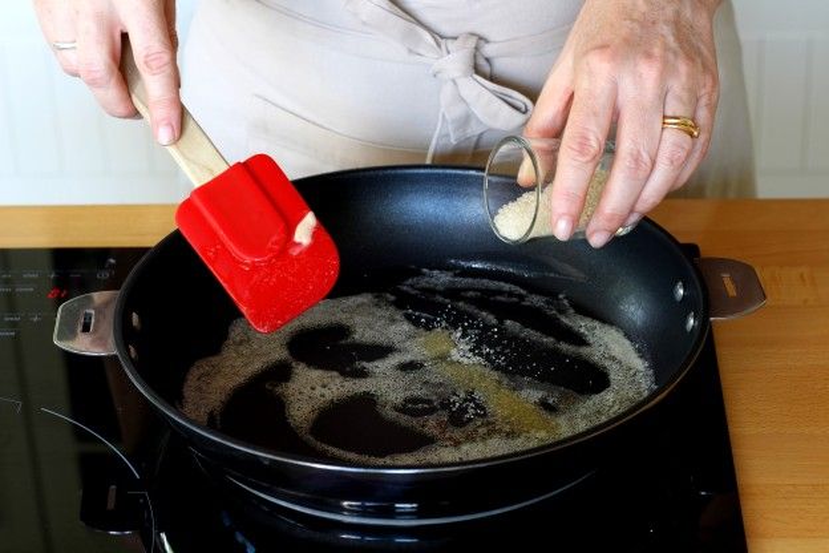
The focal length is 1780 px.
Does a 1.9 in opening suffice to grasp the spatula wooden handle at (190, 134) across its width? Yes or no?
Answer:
yes
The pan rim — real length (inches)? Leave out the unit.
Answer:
10.8
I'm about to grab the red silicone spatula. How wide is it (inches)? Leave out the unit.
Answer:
2.4
